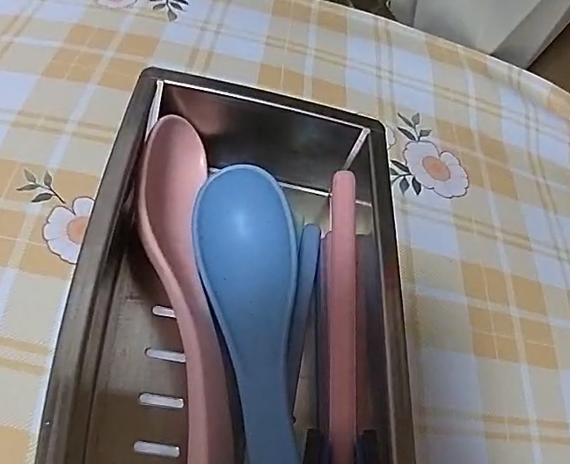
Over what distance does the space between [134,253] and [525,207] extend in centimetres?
21.1

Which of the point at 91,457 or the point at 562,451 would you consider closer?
the point at 91,457

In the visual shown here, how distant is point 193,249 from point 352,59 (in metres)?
0.180

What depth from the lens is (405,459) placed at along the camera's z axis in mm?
138

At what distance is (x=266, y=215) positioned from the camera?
0.628ft

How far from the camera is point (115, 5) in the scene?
11.21 inches

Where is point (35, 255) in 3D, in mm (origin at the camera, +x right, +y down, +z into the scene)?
(-90, 6, 182)

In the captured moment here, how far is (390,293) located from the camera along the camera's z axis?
0.165m

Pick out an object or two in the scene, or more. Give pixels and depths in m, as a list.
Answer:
- metal utensil tray (84, 284): 0.139 m
- pink chopstick (341, 302): 0.157 m
- blue spoon (247, 284): 0.182 m

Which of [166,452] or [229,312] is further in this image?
[229,312]

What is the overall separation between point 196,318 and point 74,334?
45 millimetres

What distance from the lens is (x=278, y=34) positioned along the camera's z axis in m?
0.308

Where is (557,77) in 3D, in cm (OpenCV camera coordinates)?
(21.4, -13.1, 38.5)

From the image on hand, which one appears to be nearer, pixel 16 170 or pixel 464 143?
pixel 16 170

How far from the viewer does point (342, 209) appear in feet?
0.567

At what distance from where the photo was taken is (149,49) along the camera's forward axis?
10.52 inches

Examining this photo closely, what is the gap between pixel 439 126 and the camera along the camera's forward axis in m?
0.302

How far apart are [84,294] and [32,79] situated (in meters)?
0.148
